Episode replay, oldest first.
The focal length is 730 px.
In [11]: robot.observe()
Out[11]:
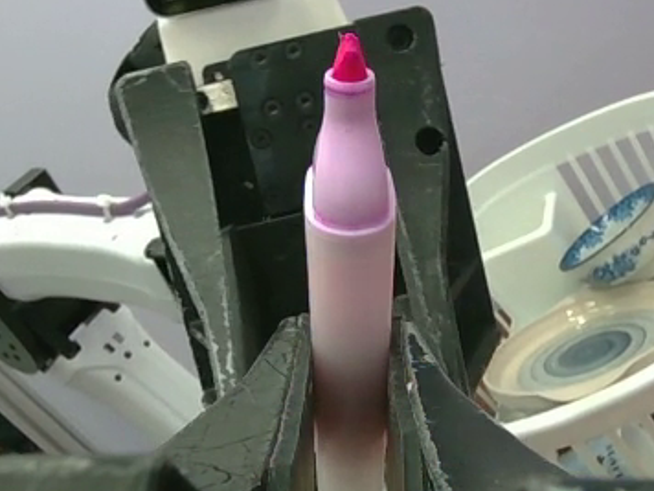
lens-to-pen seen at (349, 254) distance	111 mm
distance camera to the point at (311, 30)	223 mm
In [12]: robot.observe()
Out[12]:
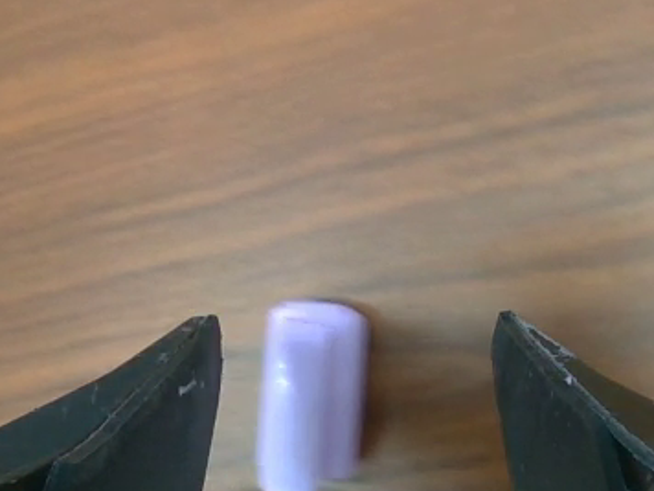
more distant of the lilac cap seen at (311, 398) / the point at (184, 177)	the point at (184, 177)
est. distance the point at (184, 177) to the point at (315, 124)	40 mm
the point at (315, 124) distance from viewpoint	190 mm
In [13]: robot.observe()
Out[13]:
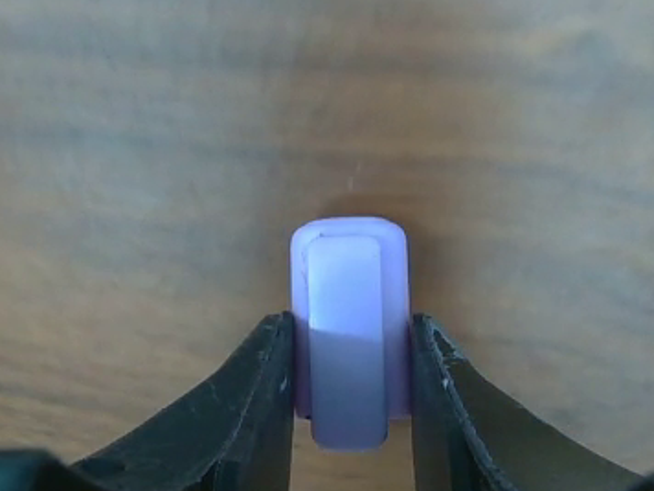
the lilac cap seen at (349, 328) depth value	138 mm
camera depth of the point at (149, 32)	150 mm
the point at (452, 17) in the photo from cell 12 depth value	180 mm
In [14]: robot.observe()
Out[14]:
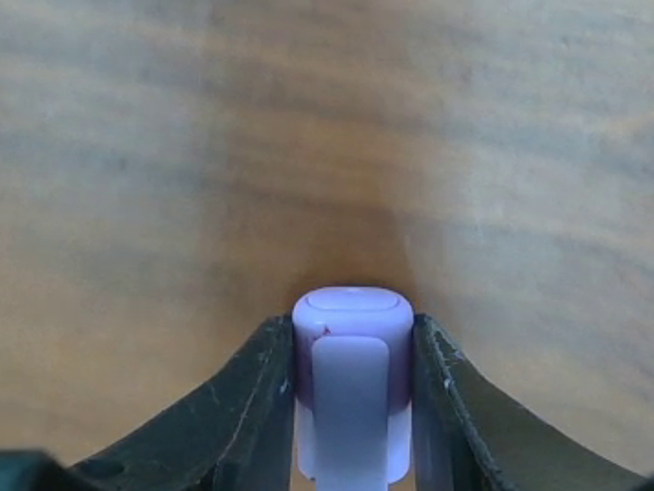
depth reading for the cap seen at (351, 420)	138 mm
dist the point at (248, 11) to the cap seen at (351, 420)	79 mm
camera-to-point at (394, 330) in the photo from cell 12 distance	176 mm
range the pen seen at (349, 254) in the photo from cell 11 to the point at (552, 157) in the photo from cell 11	678 mm
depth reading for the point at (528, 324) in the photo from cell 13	161 mm
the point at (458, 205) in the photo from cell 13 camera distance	155 mm
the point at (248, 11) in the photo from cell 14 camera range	133 mm
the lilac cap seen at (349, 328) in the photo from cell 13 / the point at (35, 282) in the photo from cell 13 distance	79 mm
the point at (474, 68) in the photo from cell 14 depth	137 mm
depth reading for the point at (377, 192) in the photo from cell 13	155 mm
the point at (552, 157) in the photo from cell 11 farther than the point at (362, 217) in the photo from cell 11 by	635 mm
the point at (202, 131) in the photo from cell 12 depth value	201 mm
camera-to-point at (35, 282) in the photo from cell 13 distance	170 mm
